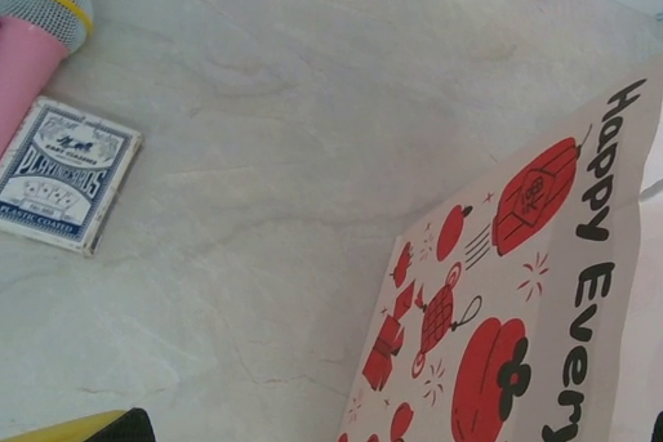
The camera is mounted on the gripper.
Going from the bottom of the image toward the top, which do you get to later: the card deck @ (52, 172) or the pink microphone @ (26, 45)?
the pink microphone

A caption banner slides in from one edge of the photo. From which edge, bottom or top, must it come to cover the card deck @ (52, 172) before the pink microphone @ (26, 45)?
bottom

